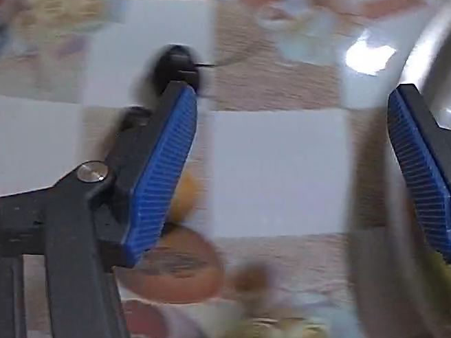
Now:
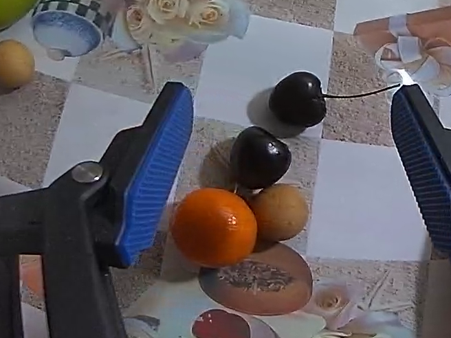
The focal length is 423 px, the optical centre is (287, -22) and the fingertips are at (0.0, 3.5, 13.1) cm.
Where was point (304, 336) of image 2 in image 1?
[226, 323]
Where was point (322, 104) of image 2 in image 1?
[194, 74]
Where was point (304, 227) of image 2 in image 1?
[202, 206]
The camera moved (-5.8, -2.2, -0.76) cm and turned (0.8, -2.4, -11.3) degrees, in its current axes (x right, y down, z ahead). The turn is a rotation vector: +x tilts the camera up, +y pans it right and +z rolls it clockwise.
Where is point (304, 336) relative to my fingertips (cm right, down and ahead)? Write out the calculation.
In image 1: (226, 323)
Lens distortion: too large to triangulate
Depth ≈ 14.5 cm
Right of the camera ≈ 0.8 cm
Down from the camera ≈ 16.7 cm
From the fingertips = (right, down, depth) - fingertips = (0.8, 16.7, 14.5) - (0.0, 3.5, 13.1) = (0.8, 13.2, 1.4) cm
Between the fingers? no
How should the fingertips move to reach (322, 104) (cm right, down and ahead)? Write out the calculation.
In image 1: (194, 74)
Lens distortion: small
With the camera's turn undone = (194, 74) rotated by (-0.8, 2.4, 11.3) degrees = (195, 61)
Shift in x = 195 - 322 = -127 px
Pixels from centre = 195 - 287 = -92 px
Depth = (focal length * move right - pixels from centre * move ahead) / shift = (423 * (-5.8) - (-92) * (-0.76)) / (-127) = (-2453.4 - 69.92) / (-127) = -2523.32 / (-127) = 19.9 cm
Right of the camera ≈ 1.7 cm
Down from the camera ≈ 6.1 cm
From the fingertips = (right, down, depth) - fingertips = (1.7, 6.1, 19.9) - (0.0, 3.5, 13.1) = (1.7, 2.6, 6.8) cm
Between the fingers? no
